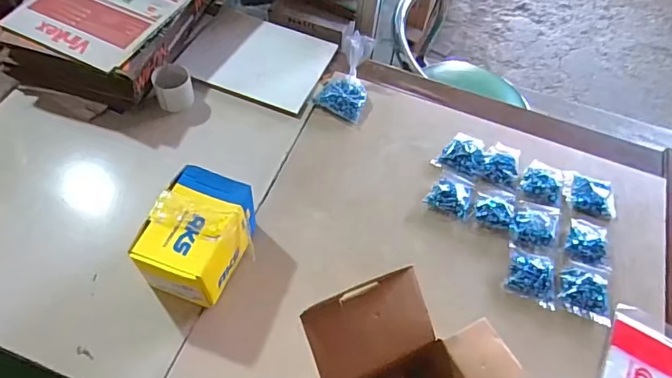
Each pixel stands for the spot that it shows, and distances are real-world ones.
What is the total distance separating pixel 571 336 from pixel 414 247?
0.787ft

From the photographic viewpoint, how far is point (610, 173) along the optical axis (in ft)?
2.650

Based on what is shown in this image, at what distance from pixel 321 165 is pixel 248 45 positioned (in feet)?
1.043

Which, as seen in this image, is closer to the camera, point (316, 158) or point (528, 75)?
point (316, 158)

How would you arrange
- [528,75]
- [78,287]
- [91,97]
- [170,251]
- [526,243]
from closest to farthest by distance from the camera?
[170,251] → [78,287] → [526,243] → [91,97] → [528,75]

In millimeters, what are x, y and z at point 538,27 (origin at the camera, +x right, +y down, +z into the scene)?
(1068, -852, 2565)

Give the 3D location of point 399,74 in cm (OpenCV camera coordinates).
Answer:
(12.3, -22.1, 93.5)

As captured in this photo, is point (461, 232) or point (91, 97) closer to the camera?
point (461, 232)

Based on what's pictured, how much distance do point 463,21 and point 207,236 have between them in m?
2.299

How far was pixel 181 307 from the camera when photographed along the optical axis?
0.639m

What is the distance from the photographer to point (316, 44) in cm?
94.8

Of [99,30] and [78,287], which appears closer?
[78,287]

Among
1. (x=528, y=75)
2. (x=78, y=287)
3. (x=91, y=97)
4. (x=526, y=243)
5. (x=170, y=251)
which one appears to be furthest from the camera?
(x=528, y=75)

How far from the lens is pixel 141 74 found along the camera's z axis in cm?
75.9

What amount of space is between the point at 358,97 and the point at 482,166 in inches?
9.47

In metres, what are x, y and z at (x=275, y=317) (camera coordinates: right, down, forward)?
(-0.081, 0.173, 0.654)

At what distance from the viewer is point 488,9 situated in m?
2.625

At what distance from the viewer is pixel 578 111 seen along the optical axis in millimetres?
1892

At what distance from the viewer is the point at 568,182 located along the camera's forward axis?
0.786 metres

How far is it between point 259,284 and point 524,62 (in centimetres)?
214.5

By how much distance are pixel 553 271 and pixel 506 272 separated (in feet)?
0.210

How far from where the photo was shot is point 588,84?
2357 mm

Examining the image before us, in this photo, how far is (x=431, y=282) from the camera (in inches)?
27.06
